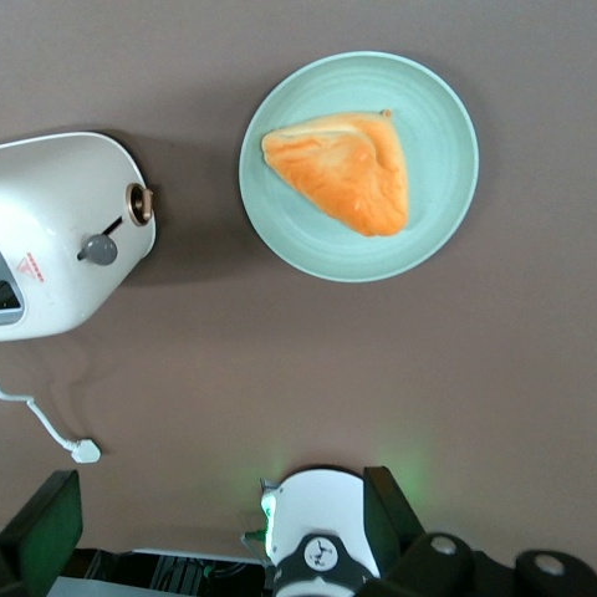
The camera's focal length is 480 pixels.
> How far forward until the jaws are level with the green plate at [449, 185]?
Measured along the approach axis, the fingertips are short of the green plate at [449, 185] by 0.274 metres.
> Relative to the gripper's current aim, how far over and up or down is the small grey button at [100, 251]?
Pointing the fingers straight at the small grey button at [100, 251] calls for a shift of 0.105 metres left and 0.063 metres up.
> Would the hand remain short of the small grey button at [100, 251] following a 0.11 metres forward move along its axis?
Yes.
> What side-to-side motion aligns the claw with the green plate at [449, 185]?
For the fingers to line up with the green plate at [449, 185], the hand should shift 0.175 metres right.
> In the gripper's camera frame: up or down to point at the green plate at [449, 185]?
To line up on the green plate at [449, 185], the camera view shows the gripper should go up.
